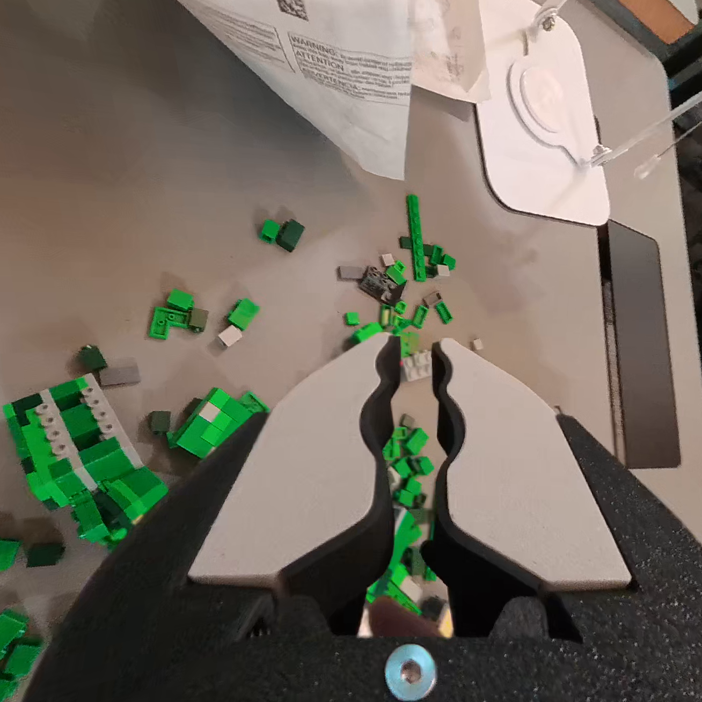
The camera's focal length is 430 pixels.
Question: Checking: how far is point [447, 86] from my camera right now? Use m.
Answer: 0.349 m

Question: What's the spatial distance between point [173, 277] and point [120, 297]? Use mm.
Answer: 26 mm

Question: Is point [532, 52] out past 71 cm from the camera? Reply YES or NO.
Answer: NO

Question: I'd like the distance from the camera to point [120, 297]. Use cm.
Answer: 23.6 cm

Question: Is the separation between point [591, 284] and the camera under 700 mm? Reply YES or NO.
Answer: YES

